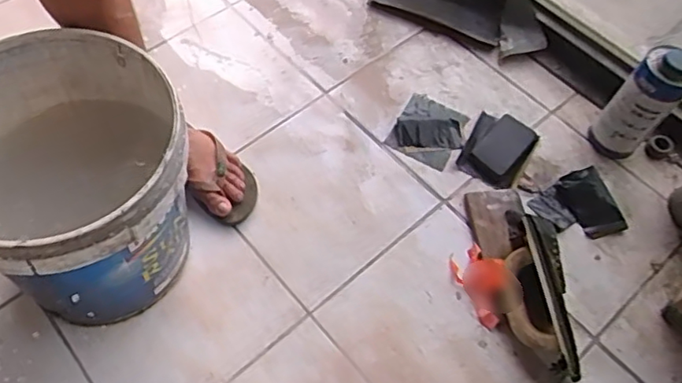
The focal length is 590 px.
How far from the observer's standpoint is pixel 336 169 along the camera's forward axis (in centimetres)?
106.7

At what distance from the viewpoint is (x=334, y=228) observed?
1010mm

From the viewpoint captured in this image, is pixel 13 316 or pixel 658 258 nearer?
pixel 13 316

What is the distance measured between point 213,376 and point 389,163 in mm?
479

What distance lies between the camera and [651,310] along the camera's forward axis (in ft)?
3.17

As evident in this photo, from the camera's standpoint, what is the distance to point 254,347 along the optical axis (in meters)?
0.89

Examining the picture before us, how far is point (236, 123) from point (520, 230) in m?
0.53

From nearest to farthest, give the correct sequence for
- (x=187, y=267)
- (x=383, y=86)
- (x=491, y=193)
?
(x=187, y=267) → (x=491, y=193) → (x=383, y=86)

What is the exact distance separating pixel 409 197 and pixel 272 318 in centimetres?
32.9

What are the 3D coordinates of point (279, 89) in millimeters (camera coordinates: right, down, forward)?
(-123, -206, 1161)

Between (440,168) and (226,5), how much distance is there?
608 millimetres

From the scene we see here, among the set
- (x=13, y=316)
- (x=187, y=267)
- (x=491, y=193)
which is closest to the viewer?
(x=13, y=316)

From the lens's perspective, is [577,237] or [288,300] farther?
[577,237]

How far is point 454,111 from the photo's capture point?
116.0 cm

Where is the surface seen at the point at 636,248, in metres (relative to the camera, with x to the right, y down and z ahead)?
(0.483, 0.093, 1.020)

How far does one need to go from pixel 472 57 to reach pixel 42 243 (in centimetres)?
94.4

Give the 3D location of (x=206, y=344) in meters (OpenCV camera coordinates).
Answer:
(-0.205, 0.233, 0.890)

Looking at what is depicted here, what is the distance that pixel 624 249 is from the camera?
101.6 centimetres

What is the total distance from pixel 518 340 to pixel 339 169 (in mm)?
403

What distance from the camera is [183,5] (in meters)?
1.25

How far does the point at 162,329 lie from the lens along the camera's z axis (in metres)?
0.90

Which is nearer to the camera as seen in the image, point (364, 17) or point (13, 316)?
point (13, 316)

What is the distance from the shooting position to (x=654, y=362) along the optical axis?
0.94m
